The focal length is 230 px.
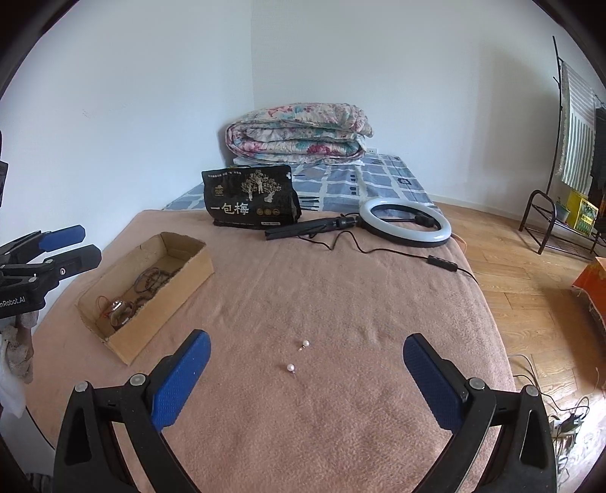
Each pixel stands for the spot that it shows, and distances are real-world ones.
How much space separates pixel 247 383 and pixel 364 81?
1645mm

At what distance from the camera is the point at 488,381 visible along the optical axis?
217 millimetres

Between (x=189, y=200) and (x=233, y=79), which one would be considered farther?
(x=233, y=79)

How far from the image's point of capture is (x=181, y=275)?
0.338m

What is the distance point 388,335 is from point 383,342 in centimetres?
1.5

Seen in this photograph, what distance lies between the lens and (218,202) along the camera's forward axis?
0.533 meters

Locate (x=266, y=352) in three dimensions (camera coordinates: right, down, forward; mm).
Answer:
(-50, 117, 290)

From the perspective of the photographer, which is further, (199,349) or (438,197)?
(438,197)

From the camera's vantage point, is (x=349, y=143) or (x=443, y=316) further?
(x=349, y=143)

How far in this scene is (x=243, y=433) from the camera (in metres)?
0.201

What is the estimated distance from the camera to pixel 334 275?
41.2 centimetres

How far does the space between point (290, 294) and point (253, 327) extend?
85 millimetres

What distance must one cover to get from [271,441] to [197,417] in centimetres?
9.3

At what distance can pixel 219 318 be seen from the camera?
0.339 m

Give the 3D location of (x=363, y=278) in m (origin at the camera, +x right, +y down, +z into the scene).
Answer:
(0.104, 0.026, 0.405)

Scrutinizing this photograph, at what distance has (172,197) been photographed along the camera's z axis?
0.826 meters

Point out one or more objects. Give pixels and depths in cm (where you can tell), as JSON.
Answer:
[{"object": "shallow cardboard box", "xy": [167, 303], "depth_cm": 31.9}, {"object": "ring light", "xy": [405, 220]}, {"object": "black snack bag", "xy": [252, 197], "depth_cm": 51.1}]

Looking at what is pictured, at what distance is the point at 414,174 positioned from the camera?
4.726 feet
